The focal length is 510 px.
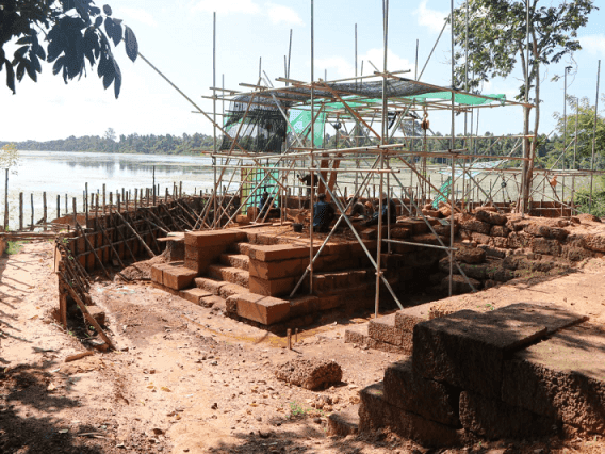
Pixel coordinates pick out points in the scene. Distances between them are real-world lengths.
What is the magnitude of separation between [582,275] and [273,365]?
17.4 ft

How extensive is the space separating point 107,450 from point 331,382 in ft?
10.3

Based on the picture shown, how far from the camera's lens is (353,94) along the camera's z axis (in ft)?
35.3

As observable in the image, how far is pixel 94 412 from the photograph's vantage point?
4594 mm

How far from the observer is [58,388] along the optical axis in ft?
16.4

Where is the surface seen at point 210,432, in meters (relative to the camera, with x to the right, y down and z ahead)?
(-0.89, 1.99, 4.95)

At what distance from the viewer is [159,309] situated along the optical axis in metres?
10.0

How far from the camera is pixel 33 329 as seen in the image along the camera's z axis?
6651 mm

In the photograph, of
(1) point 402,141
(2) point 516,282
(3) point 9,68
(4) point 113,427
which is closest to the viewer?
(3) point 9,68

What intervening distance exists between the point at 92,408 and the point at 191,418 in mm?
1053

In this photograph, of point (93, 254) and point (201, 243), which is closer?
point (201, 243)

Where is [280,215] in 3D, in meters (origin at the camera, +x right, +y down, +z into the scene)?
(-0.62, -0.32, 14.47)

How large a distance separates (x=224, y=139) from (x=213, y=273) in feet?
15.7

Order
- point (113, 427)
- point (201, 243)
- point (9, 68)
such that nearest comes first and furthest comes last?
point (9, 68), point (113, 427), point (201, 243)

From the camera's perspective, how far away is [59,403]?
4.65 m

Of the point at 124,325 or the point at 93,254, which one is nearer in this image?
the point at 124,325

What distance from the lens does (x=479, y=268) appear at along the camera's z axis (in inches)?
421

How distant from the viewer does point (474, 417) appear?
3488mm

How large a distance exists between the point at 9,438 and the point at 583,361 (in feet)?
13.4

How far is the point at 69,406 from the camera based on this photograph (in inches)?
182

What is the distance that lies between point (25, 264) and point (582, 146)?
21699 mm

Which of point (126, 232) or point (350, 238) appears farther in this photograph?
point (126, 232)

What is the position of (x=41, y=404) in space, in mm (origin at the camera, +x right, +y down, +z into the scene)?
(-2323, 1575, 4555)
